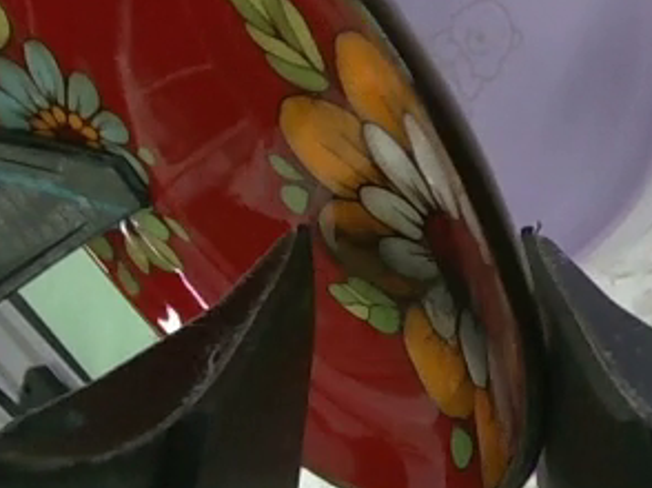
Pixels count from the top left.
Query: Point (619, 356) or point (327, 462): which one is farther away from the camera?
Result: point (327, 462)
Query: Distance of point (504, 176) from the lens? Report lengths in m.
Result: 0.323
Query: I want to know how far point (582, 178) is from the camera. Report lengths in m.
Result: 0.296
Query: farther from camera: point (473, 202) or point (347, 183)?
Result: point (347, 183)
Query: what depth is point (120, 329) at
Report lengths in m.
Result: 0.513
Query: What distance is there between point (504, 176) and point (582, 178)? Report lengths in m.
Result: 0.035
